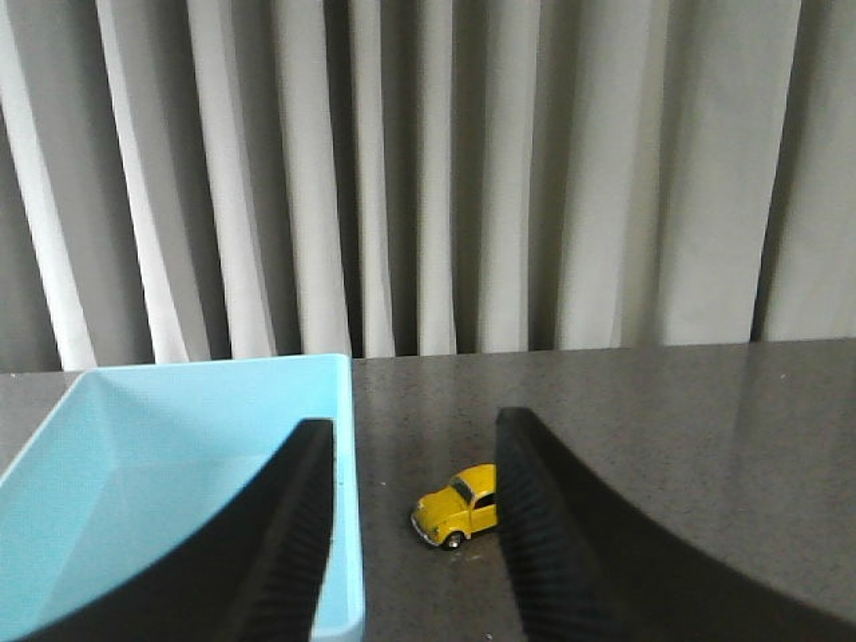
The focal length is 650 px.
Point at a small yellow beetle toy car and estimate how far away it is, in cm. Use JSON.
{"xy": [452, 514], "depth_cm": 52.8}
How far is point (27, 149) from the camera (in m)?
0.730
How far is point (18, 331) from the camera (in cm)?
84.6
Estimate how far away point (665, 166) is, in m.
0.817
